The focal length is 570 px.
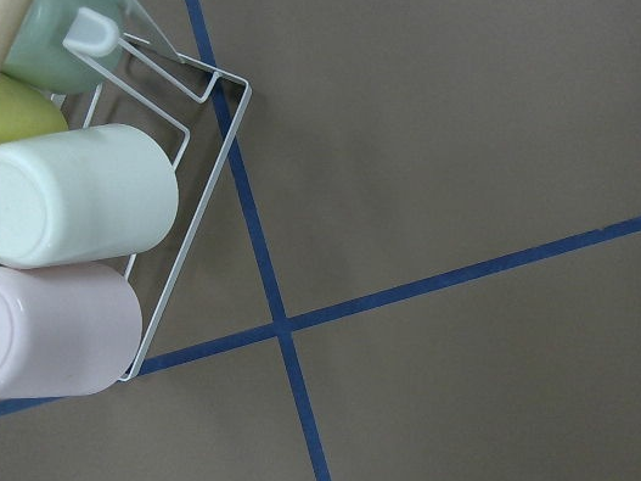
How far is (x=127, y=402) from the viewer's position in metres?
0.423

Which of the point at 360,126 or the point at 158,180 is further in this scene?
the point at 360,126

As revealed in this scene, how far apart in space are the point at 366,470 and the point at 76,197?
10.69 inches

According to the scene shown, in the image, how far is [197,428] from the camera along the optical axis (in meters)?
0.417

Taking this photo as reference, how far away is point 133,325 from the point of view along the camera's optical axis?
13.47 inches

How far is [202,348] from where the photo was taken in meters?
0.422

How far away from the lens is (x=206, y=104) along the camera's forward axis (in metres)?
0.437

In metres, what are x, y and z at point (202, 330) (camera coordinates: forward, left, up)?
(0.424, 0.088, -0.067)

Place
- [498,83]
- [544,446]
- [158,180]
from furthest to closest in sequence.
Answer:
[498,83] → [544,446] → [158,180]

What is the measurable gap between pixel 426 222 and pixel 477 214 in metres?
0.038

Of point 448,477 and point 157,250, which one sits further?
point 157,250

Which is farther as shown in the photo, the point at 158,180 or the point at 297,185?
the point at 297,185

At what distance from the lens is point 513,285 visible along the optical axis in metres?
0.410

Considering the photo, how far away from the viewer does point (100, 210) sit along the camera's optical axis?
0.297 m

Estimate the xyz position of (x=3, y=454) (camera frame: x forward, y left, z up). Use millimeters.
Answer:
(426, 237, -160)

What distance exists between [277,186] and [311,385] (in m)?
0.150

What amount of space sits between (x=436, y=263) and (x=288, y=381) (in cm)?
13.9

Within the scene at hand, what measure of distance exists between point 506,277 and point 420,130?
0.413ft

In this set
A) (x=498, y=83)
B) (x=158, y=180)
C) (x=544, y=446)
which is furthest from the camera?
(x=498, y=83)

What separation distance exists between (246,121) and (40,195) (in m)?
0.193

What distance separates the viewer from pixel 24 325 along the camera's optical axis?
10.55 inches

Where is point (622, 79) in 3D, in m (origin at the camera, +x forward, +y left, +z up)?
(0.418, -0.225, 0.120)

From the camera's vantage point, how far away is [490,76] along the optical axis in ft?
1.394
